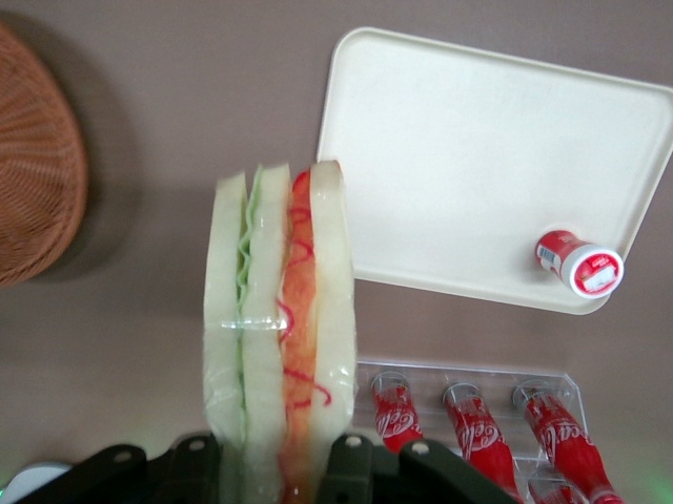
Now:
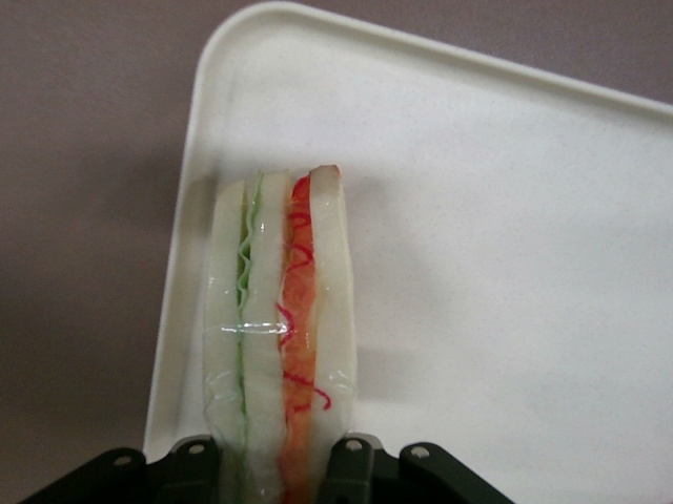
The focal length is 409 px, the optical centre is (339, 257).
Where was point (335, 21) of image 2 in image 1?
[388, 37]
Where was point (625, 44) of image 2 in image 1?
[499, 39]
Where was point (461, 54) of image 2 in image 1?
[437, 46]
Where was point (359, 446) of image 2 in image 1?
on the gripper
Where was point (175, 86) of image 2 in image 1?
[321, 67]
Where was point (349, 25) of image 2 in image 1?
[393, 38]
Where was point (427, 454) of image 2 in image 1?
on the gripper
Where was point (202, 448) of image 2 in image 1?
on the gripper
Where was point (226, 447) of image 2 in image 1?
on the gripper
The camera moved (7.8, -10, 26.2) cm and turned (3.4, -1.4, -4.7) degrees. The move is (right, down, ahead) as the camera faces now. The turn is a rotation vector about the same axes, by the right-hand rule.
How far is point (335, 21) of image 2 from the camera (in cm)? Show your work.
Same point in image 1: (388, 37)
Lens distortion: small
Corrected for the turn = (388, 37) rotated by (-3.4, 1.4, 4.7) degrees = (413, 72)
Shift in x = 413 - 335 = 78 px
Pixels from centre = 413 - 339 = 74 px
Depth = (focal length * move right - pixels from centre * move ahead) / shift = (409 * 7.8 - 74 * 26.2) / 78 = (3190.2 - 1938.8) / 78 = 1251.4 / 78 = 16.0 cm
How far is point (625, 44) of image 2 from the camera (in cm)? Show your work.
Same point in image 1: (499, 39)
Lens distortion: small
Corrected for the turn = (499, 39) rotated by (-3.4, 1.4, 4.7) degrees = (522, 81)
Shift in x = 522 - 625 = -103 px
Pixels from centre = 522 - 339 = 183 px
Depth = (focal length * move right - pixels from centre * move ahead) / shift = (409 * 7.8 - 183 * 26.2) / (-103) = (3190.2 - 4794.6) / (-103) = -1604.4 / (-103) = 15.6 cm
